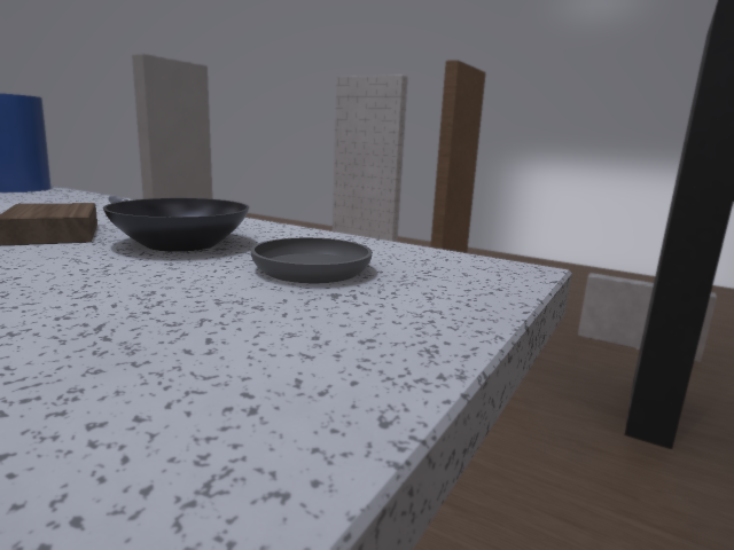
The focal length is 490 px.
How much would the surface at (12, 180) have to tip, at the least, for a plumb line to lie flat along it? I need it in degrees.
2°

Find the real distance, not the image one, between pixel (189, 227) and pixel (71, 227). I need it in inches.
3.4in

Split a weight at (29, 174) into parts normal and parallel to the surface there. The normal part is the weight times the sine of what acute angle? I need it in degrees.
2°

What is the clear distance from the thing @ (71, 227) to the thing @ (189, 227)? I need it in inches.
0.5in

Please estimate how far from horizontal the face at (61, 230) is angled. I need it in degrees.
90°

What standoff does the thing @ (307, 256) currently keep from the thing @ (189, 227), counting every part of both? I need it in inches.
1.1in

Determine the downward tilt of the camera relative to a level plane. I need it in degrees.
16°

